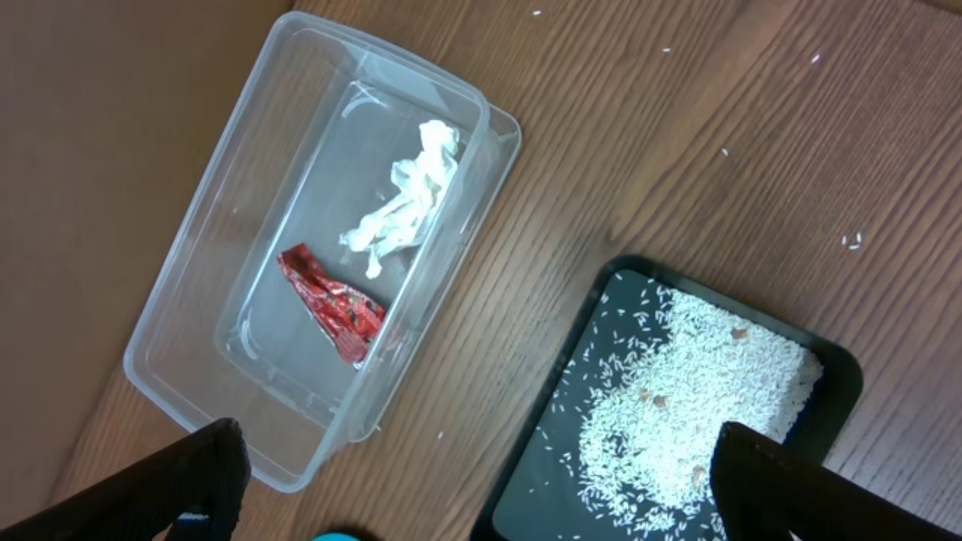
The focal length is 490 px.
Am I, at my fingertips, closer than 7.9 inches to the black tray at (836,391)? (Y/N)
N

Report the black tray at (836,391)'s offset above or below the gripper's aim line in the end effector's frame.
down: 5.9 inches

